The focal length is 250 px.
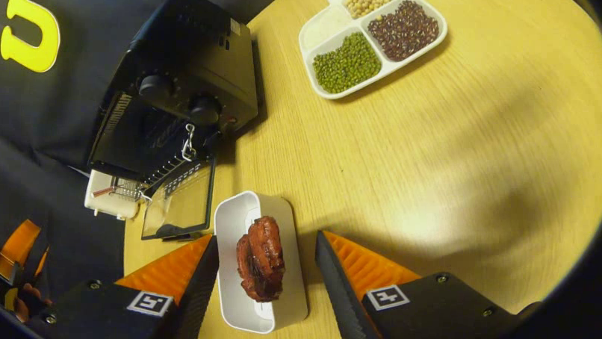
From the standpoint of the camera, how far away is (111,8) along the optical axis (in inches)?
11.65

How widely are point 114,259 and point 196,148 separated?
1252mm

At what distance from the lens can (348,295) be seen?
0.292ft

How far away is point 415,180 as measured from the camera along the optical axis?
16.0 cm

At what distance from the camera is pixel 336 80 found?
0.216m

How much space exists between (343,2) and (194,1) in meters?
0.231

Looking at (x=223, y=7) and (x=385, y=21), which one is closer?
(x=385, y=21)

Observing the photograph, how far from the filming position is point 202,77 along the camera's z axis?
21.7cm

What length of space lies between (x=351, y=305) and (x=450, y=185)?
111mm

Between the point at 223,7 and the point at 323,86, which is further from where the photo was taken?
the point at 223,7

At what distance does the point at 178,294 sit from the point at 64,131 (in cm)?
101.4

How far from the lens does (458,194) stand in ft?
0.450

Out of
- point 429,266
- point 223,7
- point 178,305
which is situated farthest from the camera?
point 223,7

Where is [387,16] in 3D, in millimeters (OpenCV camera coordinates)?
(96, -167, 182)

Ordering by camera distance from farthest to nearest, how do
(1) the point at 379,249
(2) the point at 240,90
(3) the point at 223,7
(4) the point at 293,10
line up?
(3) the point at 223,7 > (4) the point at 293,10 > (2) the point at 240,90 > (1) the point at 379,249

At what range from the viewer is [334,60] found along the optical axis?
8.76 inches

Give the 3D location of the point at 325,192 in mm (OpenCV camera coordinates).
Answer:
(22, 23, 210)

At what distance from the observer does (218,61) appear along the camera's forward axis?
24.7 centimetres

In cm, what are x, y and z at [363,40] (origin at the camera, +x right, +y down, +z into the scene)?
(6.7, -13.9, 19.8)

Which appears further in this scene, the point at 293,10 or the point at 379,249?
the point at 293,10

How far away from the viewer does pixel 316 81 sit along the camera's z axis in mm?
227

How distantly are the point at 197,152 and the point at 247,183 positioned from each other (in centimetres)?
8.5

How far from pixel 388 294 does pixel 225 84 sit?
263 millimetres
